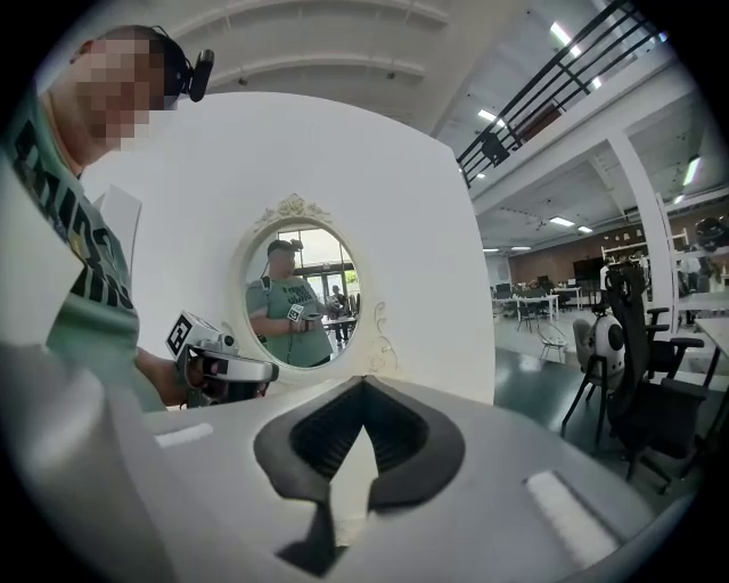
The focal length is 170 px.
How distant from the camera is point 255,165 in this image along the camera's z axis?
0.53 m

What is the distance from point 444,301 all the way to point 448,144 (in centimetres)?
431.5

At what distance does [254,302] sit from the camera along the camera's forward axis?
0.53 metres

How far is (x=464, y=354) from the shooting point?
675 mm

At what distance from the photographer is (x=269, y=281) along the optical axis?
542 millimetres

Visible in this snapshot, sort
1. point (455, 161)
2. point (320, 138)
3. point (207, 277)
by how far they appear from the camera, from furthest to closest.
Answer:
point (455, 161), point (320, 138), point (207, 277)

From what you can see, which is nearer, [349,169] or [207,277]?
[207,277]

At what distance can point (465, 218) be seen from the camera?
0.73 m

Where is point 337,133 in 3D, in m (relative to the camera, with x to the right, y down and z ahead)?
(-0.124, -0.719, 0.613)

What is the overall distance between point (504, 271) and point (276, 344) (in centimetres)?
576.0

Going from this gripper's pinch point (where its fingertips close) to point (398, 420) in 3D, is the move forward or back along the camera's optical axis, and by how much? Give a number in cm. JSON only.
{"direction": "back", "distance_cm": 3.3}

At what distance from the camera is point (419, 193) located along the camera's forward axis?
677 mm

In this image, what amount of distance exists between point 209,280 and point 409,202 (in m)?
0.82

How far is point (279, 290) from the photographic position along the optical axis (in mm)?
547

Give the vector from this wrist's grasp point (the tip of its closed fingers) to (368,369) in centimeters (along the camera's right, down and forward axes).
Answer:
(1.9, 21.6, 46.2)

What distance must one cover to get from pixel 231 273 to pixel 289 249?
0.21 m

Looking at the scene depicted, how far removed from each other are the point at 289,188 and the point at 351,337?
592 mm

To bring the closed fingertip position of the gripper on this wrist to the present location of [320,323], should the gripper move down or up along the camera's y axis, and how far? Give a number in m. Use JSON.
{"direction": "down", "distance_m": 0.054}

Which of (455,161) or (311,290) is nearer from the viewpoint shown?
(311,290)

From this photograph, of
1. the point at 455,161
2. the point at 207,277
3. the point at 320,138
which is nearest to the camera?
the point at 207,277

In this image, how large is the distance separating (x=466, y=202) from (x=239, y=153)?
108.0 centimetres

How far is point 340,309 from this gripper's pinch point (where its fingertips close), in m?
0.48

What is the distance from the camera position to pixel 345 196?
60.5 cm

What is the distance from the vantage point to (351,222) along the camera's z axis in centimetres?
60.5

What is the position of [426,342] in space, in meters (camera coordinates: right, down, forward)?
(0.239, 0.195, 0.633)

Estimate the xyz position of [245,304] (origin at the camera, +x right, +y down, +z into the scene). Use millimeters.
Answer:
(-405, 42, 515)

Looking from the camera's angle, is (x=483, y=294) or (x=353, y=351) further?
(x=483, y=294)
